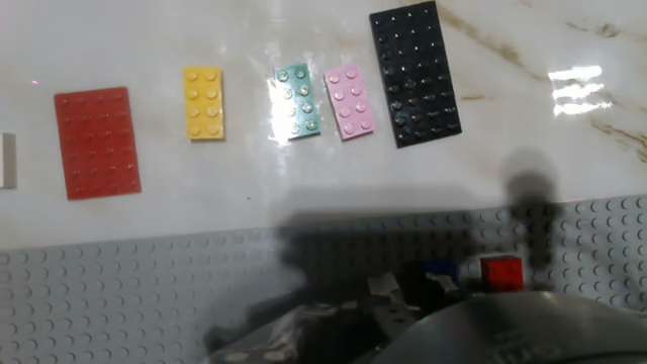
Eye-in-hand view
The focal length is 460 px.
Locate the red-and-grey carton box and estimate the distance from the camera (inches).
Red-and-grey carton box not visible.

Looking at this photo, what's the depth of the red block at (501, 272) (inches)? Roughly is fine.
9

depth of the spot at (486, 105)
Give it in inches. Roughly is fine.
9

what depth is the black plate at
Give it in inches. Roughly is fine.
9

